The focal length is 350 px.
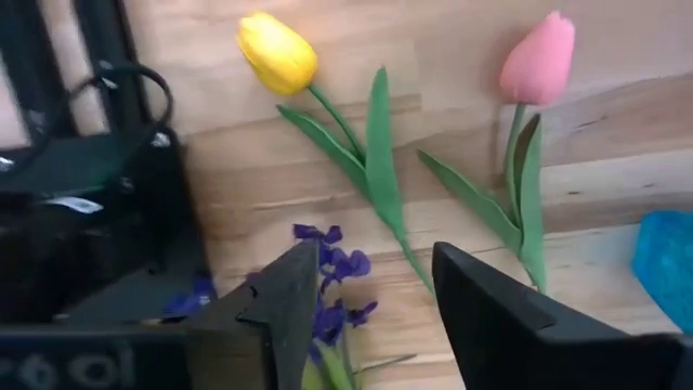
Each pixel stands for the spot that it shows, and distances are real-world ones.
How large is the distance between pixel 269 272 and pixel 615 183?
0.740ft

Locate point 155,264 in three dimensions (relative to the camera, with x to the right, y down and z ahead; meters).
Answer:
(-0.123, 0.042, 0.221)

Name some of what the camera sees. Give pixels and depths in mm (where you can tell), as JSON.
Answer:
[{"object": "yellow tulip", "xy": [276, 49], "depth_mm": 183}, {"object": "purple blooms", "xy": [328, 320]}]

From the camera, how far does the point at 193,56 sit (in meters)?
0.217

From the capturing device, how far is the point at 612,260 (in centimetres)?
22.3

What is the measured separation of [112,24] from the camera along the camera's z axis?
20.4 centimetres

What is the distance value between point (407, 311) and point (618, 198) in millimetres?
151

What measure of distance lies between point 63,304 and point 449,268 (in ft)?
0.593

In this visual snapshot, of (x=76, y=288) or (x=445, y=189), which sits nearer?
(x=76, y=288)

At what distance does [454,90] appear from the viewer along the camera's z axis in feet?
0.684

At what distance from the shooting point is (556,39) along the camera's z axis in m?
0.178

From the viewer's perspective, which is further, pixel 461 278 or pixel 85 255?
pixel 85 255

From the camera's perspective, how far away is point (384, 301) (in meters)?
0.243

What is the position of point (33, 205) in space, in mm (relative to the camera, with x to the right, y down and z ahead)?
(-137, 3, 151)

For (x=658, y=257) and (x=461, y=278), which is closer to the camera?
(x=461, y=278)

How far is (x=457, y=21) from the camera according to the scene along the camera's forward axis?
0.655ft

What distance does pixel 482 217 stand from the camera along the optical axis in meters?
0.224

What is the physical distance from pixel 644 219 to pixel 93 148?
345 millimetres
